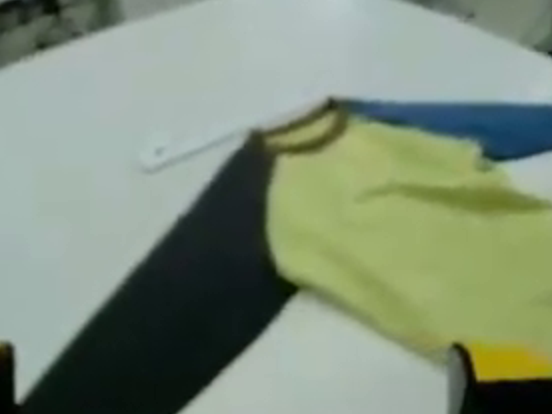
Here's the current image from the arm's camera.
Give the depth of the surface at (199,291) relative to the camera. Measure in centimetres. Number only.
35.2
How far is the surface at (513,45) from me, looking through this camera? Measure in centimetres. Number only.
70.7
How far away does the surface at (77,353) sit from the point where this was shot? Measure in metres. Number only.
0.305
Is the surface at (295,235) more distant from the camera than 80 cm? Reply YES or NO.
NO
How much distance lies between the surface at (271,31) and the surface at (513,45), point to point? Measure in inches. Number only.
19.4
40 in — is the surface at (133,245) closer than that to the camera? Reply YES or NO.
YES
